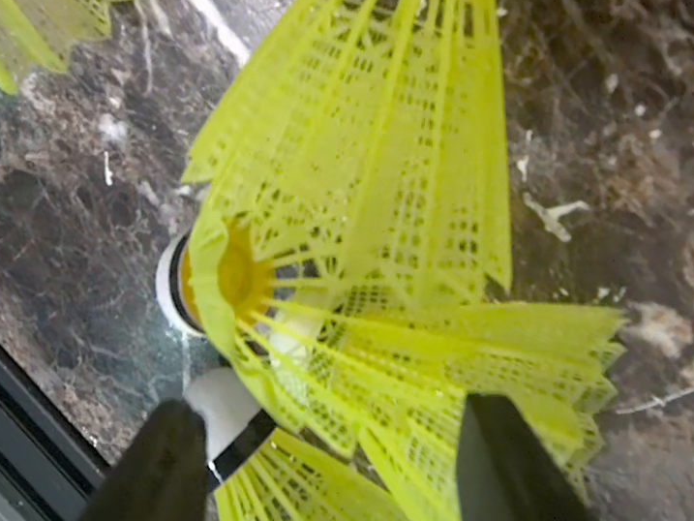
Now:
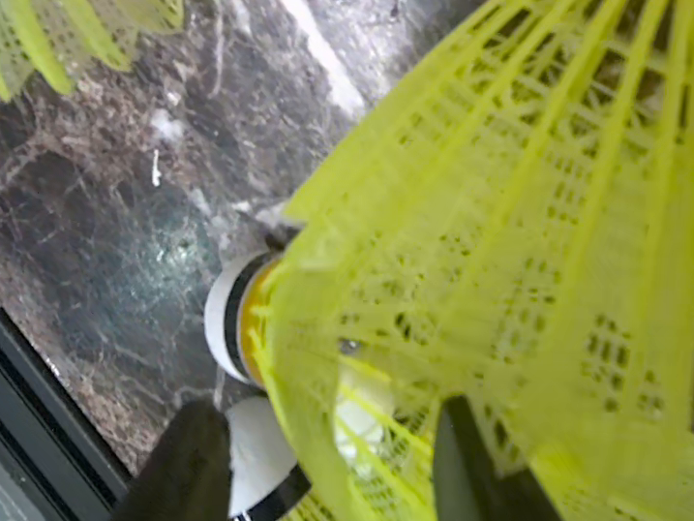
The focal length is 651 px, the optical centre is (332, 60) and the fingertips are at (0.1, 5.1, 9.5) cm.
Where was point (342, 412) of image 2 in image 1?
[274, 342]
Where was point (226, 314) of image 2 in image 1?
[171, 274]
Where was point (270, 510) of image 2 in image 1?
[233, 459]
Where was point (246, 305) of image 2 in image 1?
[185, 261]
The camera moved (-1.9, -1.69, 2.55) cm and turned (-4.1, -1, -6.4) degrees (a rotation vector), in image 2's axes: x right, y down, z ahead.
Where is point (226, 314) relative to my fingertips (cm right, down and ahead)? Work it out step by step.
Same point in image 1: (171, 274)
Lens distortion: small
Corrected for the turn = (171, 274) rotated by (4.1, 1, 6.4) degrees = (166, 205)
Shift in y = 205 − 314 = -109 px
Pixels from centre = 205 − 60 = 145 px
Depth = (focal length × move down − pixels from centre × move ahead) / shift = (651 × (-1.69) − 145 × 2.55) / (-109) = (-1100.19 − 369.75) / (-109) = -1469.94 / (-109) = 13.5 cm
Right of the camera ≈ -2.2 cm
Down from the camera ≈ 4.9 cm
Offset = (right, down, depth) − fingertips = (-2.2, 4.9, 13.5) − (0.1, 5.1, 9.5) = (-2.3, -0.2, 4.0) cm
Between the fingers? no
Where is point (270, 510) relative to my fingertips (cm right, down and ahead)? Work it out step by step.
Same point in image 1: (233, 459)
Lens distortion: small
Corrected for the turn = (233, 459) rotated by (4.1, 1, 6.4) degrees = (209, 384)
Shift in y = 384 − 510 = -126 px
Pixels from centre = 384 − 60 = 324 px
Depth = (focal length × move down − pixels from centre × move ahead) / shift = (651 × (-1.69) − 324 × 2.55) / (-126) = (-1100.19 − 826.2) / (-126) = -1926.39 / (-126) = 15.3 cm
Right of the camera ≈ -1.5 cm
Down from the camera ≈ 9.9 cm
Offset = (right, down, depth) − fingertips = (-1.5, 9.9, 15.3) − (0.1, 5.1, 9.5) = (-1.6, 4.8, 5.8) cm
Between the fingers? no
